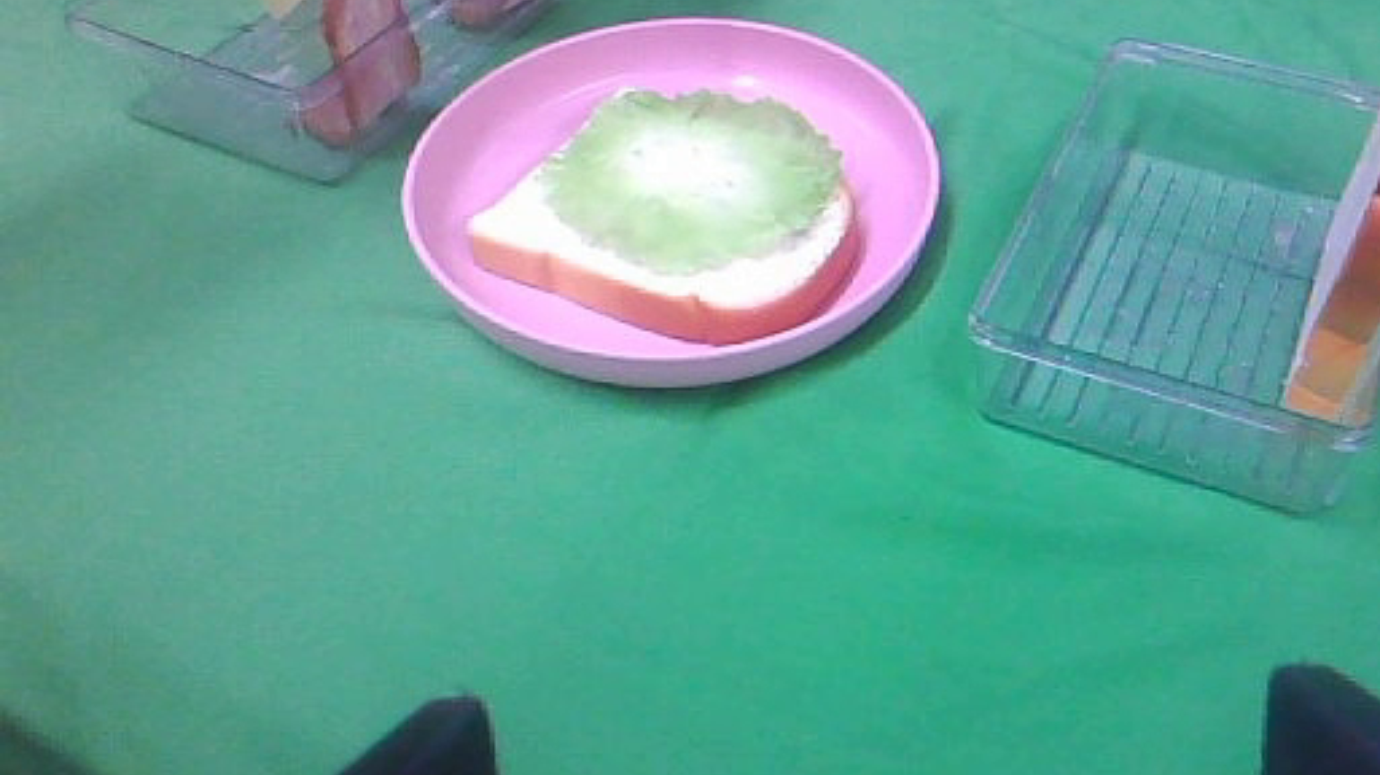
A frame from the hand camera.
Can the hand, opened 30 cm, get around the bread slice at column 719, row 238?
yes

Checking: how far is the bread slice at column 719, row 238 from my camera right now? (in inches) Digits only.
19.6

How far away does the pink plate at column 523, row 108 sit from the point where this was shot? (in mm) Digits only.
569

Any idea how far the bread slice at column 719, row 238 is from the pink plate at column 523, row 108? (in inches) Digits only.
5.2

